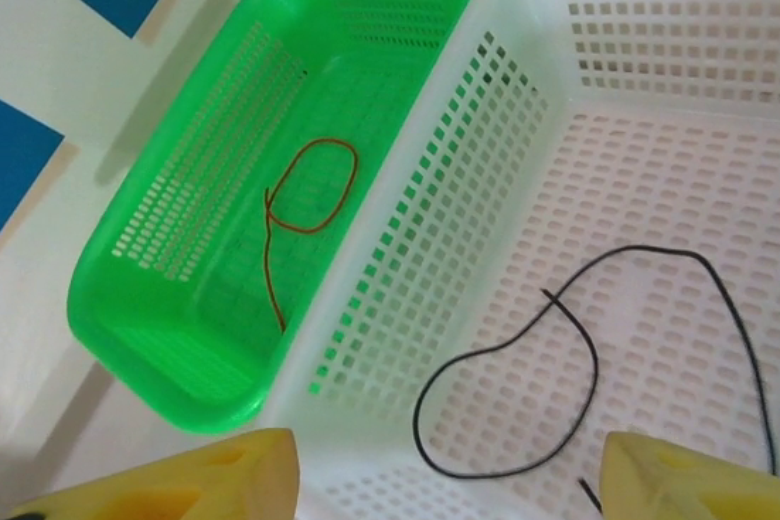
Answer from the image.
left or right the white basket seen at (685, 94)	Right.
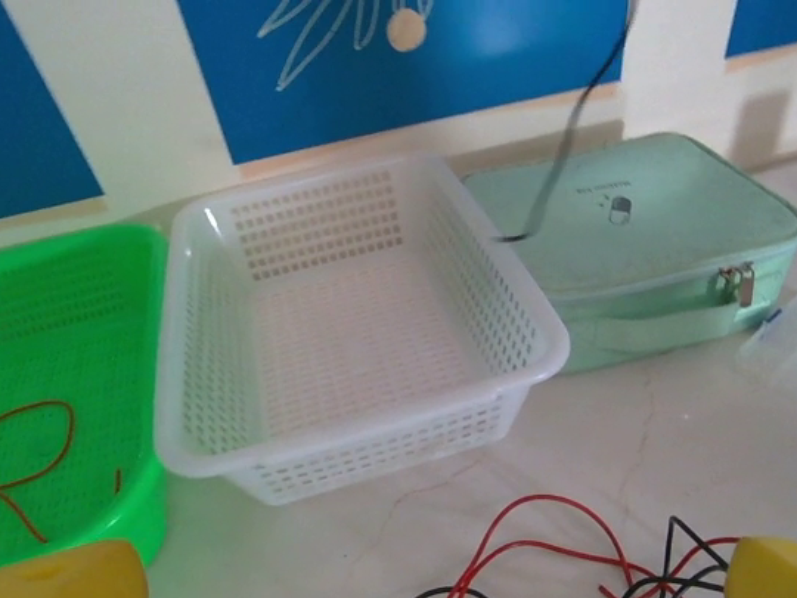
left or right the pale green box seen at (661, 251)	Right.
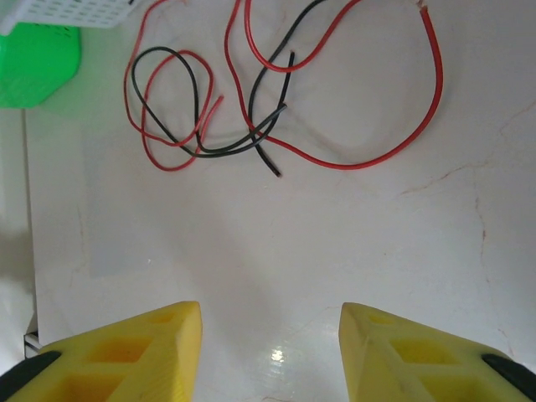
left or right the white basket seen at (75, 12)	Left.
